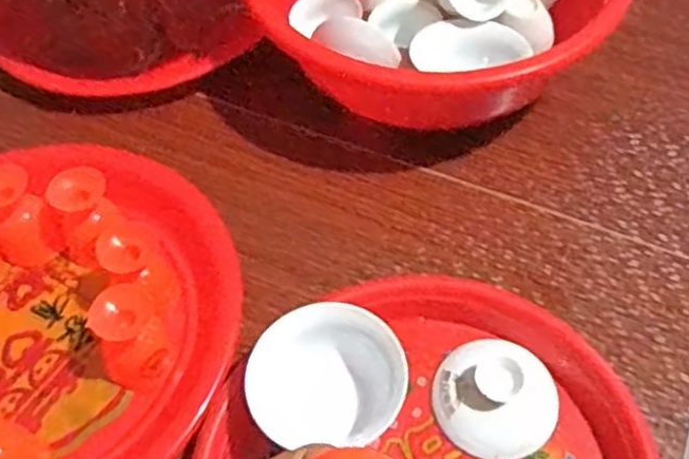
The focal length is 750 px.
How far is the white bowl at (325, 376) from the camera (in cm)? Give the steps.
Edge pixels: (243, 376), (408, 376)
Actual size ≈ 9.2 cm
Apparent size = 408 - 243 = 165 px
Distance from the camera = focal length * actual size / apparent size = 750 * 9.2 / 165 = 41.8 cm
